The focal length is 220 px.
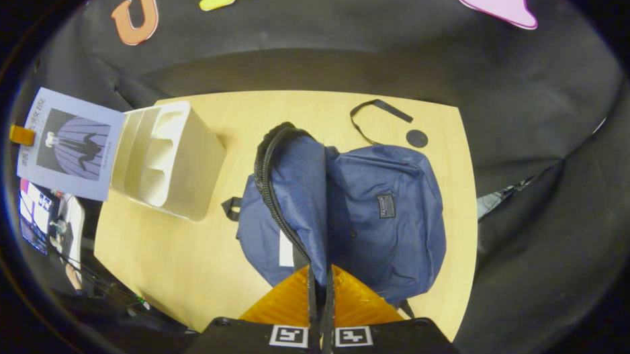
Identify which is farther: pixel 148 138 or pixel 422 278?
pixel 148 138

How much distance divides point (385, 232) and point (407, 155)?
0.182 meters

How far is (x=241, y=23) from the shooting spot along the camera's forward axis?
0.366 meters

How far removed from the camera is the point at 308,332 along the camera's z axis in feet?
0.204

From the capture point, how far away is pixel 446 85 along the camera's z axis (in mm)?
426

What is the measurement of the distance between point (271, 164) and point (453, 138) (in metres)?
0.510

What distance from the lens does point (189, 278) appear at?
0.407 meters

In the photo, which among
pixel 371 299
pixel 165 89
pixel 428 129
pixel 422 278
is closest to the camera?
pixel 371 299

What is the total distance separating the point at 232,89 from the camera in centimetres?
65.0

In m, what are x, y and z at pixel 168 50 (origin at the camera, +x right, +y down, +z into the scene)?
(-0.477, -0.456, 0.453)

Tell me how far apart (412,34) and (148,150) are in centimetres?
61.6

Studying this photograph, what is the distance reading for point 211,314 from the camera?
361mm

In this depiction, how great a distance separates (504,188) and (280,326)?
1.104 m

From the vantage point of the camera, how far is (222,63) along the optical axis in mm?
518

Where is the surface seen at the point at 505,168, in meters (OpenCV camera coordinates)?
(0.746, -0.038, 0.602)

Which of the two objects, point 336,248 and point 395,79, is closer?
point 336,248

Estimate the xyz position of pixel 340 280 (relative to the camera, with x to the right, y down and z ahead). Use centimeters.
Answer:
(1.5, 7.3, 12.0)

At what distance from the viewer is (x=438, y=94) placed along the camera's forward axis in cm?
47.7

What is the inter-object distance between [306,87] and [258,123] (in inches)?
7.37

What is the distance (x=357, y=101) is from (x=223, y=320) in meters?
0.606

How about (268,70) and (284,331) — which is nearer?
(284,331)

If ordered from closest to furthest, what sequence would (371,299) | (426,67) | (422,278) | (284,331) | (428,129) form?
(284,331)
(371,299)
(422,278)
(426,67)
(428,129)

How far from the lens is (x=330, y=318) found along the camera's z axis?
3.01 inches
